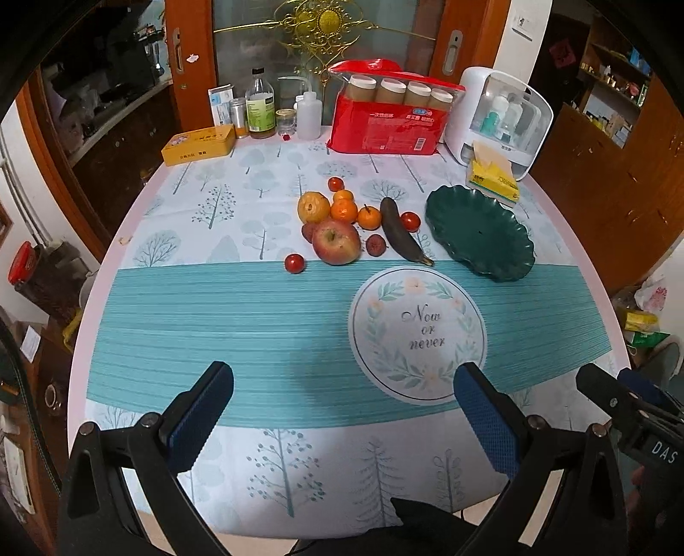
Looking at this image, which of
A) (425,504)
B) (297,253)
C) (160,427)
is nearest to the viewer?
(160,427)

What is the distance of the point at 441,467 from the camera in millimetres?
242

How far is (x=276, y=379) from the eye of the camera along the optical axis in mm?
288

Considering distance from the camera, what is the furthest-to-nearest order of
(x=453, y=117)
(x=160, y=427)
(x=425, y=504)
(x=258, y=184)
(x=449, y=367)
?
1. (x=453, y=117)
2. (x=258, y=184)
3. (x=449, y=367)
4. (x=425, y=504)
5. (x=160, y=427)

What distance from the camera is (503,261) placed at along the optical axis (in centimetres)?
41.7

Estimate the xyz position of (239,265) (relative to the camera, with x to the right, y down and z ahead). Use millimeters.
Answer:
(-149, -36, 368)

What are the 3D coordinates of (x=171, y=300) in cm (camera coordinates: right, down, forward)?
(-24.6, 1.4, 32.5)

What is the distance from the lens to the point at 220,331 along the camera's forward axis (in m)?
0.311

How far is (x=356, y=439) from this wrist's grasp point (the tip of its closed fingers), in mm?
184

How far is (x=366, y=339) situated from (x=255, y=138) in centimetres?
58.8

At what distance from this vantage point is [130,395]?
244 millimetres

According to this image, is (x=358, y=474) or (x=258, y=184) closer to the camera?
(x=358, y=474)

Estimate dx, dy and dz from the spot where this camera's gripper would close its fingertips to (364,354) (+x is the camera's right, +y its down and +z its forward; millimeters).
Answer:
(29, 44, 184)

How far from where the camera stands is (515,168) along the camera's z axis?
57.9 centimetres

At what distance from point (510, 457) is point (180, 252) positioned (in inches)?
18.12

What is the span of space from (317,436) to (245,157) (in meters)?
0.578

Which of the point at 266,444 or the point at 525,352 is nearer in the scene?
the point at 266,444

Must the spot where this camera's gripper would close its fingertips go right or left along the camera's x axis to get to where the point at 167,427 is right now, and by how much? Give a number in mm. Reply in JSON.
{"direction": "left", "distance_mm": 55}

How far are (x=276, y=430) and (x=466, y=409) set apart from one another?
22.9cm

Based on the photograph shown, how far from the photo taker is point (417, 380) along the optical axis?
30.1 cm

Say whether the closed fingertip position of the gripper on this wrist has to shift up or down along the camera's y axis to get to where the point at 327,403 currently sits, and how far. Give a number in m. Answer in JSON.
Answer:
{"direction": "down", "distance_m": 0.093}

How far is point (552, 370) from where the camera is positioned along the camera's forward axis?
314 mm

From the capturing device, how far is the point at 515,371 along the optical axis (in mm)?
313

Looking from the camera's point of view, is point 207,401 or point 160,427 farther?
point 207,401

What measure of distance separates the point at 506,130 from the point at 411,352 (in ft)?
2.060

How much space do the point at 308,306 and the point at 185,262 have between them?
0.698ft

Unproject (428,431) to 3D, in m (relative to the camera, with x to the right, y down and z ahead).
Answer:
(0.103, 0.167, 0.267)
